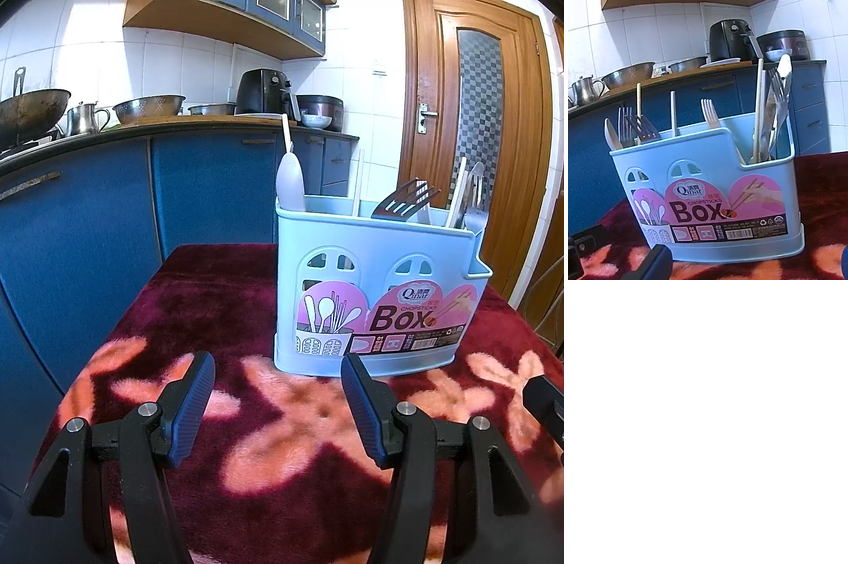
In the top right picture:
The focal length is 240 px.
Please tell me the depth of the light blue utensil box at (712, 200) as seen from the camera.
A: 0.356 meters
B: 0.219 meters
B: 0.219 meters
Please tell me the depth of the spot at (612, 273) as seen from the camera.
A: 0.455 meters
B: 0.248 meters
B: 0.248 meters
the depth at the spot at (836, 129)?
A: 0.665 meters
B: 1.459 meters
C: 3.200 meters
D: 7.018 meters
B: 1.459 meters
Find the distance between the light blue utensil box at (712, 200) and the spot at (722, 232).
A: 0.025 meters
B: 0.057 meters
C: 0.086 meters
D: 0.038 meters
D: 0.038 meters
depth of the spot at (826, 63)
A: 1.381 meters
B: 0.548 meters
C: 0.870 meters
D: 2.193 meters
A: 1.381 meters
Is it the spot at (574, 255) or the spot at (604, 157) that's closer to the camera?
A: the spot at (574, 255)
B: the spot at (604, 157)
A: the spot at (574, 255)
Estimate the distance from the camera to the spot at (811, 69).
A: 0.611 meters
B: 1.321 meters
B: 1.321 meters
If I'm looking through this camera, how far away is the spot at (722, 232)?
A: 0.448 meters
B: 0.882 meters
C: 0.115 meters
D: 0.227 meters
D: 0.227 meters
